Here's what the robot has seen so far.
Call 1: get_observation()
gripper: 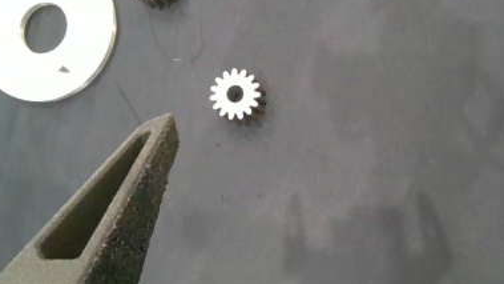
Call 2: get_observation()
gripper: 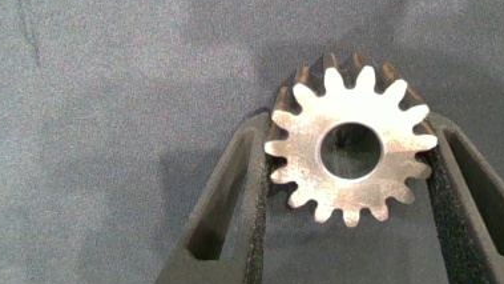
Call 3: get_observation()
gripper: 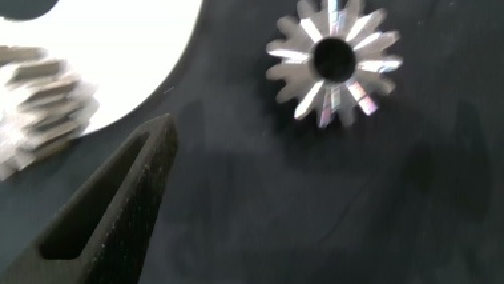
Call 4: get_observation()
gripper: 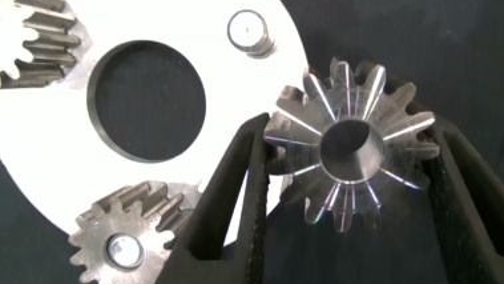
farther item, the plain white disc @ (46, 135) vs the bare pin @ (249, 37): the plain white disc
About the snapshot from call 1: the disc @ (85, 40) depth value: 41.4 centimetres
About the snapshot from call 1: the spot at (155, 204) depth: 11.4 centimetres
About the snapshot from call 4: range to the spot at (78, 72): 18.8 centimetres
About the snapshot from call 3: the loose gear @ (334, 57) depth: 13.8 centimetres
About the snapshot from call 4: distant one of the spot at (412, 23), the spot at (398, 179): the spot at (412, 23)
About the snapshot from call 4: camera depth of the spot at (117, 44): 18.5 centimetres
